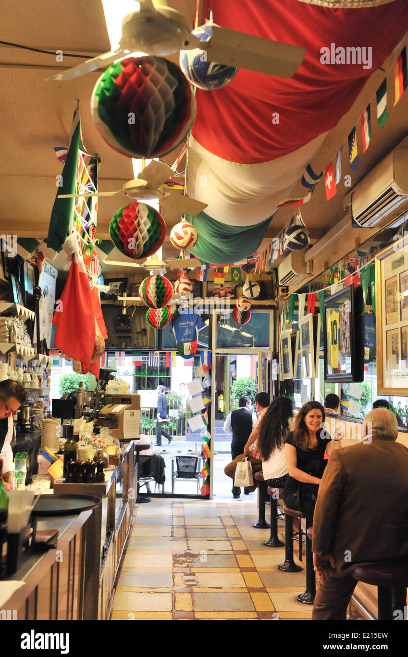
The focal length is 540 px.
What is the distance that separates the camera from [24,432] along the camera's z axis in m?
6.14

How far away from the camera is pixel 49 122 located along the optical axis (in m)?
3.90

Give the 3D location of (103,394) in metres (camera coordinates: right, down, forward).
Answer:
(-1.15, 0.76, 6.12)

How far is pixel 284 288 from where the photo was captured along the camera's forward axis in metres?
8.45

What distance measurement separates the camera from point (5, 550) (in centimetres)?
145

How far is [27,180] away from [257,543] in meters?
4.58

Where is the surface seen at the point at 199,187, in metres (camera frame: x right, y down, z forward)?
(-0.03, -0.92, 3.50)

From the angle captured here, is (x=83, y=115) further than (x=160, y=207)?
No

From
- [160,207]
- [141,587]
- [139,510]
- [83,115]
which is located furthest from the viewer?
[139,510]

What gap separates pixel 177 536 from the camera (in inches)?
251

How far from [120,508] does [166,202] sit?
123 inches

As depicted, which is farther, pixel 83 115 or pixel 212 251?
pixel 212 251

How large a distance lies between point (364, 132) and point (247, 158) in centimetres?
72

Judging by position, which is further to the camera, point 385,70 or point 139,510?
point 139,510

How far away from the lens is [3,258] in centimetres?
624

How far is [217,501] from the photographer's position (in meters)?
8.40

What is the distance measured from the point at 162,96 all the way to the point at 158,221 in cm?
151

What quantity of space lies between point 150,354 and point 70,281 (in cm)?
516

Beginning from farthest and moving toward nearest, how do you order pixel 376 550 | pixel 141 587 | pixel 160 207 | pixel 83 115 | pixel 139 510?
1. pixel 139 510
2. pixel 160 207
3. pixel 141 587
4. pixel 83 115
5. pixel 376 550

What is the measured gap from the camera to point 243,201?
132 inches

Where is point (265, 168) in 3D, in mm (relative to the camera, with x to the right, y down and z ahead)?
(323, -832, 2788)

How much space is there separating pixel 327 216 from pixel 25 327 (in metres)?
3.93

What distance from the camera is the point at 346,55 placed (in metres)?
1.75
